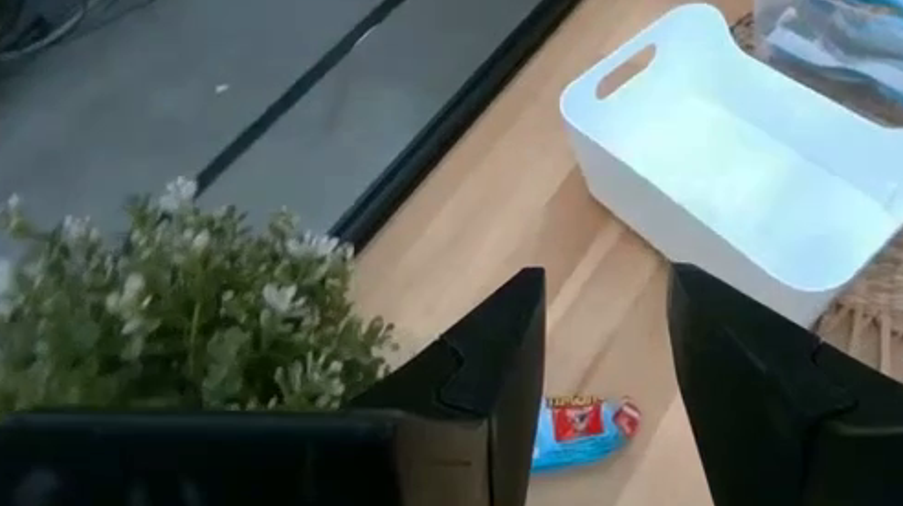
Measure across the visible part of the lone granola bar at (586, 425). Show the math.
Physical size ≈ 3.5 cm
Opposite edges: (586, 396), (586, 464)
Size in the image = 464 - 396 = 68 px
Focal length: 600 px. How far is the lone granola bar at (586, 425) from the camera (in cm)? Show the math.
Distance = focal length · physical size / size in the image = 600 · 3.5 / 68 = 30.9 cm
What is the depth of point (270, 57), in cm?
219.8
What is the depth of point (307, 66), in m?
2.136
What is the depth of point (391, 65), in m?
2.063
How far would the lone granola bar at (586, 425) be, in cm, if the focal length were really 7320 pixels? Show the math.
Distance = focal length · physical size / size in the image = 7320 · 3.5 / 68 = 376.8 cm
